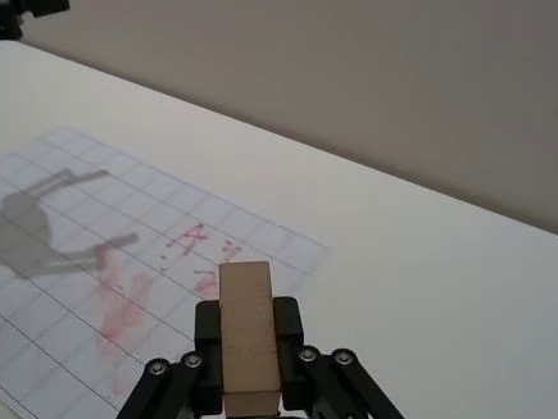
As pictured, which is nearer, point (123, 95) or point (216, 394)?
point (216, 394)

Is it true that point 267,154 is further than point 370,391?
Yes

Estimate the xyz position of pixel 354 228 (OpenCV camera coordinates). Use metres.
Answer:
(0.055, 0.014, 0.377)

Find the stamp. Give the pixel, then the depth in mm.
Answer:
[248, 332], 155 mm

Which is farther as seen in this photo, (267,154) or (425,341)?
(267,154)

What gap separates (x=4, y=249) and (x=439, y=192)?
1.097ft

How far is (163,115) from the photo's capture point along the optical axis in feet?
1.55

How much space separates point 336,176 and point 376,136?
4.5cm

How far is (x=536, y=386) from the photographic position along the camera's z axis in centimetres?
29.8

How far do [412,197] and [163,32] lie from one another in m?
0.26

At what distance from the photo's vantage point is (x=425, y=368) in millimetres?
302

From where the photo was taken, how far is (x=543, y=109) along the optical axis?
33.9cm

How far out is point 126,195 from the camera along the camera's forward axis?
1.277ft

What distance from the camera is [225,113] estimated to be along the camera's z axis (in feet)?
1.56

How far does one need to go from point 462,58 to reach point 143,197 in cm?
25.1

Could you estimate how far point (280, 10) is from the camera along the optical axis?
380 millimetres

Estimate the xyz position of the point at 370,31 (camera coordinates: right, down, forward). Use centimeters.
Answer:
(6.4, -12.7, 35.8)

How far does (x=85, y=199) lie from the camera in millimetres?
386
